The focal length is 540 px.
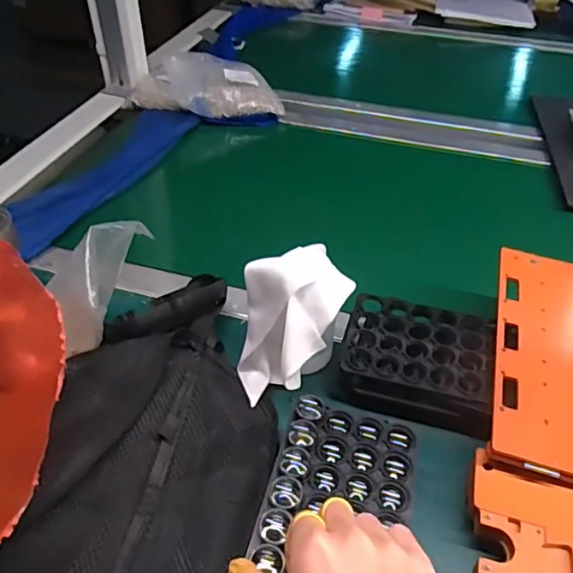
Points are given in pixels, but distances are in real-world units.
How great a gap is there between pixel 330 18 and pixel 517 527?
1.22 meters

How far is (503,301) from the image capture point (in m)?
0.50

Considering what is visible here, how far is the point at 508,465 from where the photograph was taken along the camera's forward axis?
1.344 ft

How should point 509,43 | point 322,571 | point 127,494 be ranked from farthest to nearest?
point 509,43 > point 127,494 > point 322,571

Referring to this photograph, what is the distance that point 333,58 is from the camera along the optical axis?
1.31 m

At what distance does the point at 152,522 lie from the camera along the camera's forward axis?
407mm

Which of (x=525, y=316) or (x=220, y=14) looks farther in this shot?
(x=220, y=14)

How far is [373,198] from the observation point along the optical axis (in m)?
0.88

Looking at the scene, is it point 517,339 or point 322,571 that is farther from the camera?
point 517,339

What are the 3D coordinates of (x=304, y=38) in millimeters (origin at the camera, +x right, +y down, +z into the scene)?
(42, -600, 1296)

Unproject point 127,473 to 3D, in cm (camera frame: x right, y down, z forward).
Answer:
(-12.5, 14.7, 42.1)

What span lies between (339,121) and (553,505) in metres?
0.66

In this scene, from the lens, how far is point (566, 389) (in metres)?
0.44

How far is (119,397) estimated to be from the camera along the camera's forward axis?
0.48 m

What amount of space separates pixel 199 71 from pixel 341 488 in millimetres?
764

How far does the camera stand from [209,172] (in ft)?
3.05

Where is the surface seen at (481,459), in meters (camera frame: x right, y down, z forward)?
(0.151, 0.135, 0.417)

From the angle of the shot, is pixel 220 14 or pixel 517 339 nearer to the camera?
pixel 517 339

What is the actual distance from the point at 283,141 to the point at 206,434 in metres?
0.59

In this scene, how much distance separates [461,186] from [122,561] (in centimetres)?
67.1

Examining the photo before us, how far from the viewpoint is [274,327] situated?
46.2 centimetres

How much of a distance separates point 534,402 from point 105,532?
34.5cm

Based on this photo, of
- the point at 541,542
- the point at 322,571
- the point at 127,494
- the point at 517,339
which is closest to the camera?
the point at 322,571
